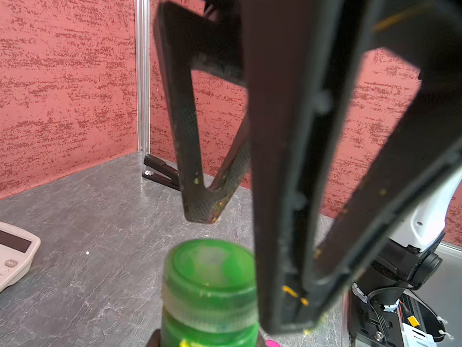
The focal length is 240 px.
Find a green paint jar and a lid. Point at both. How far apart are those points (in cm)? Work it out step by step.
Green paint jar: pixel (211, 327), depth ~ 6.3 cm
Lid: pixel (208, 281), depth ~ 6.6 cm
Offset across the image ~ 1.1 cm
Depth offset = 6.6 - 6.3 = 0.3 cm
Straight-line distance = sqrt(offset across the image**2 + depth offset**2) = sqrt(1.1**2 + 0.3**2) = 1.1 cm
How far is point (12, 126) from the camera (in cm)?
54.2
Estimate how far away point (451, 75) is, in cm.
4.9
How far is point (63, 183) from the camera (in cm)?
62.8
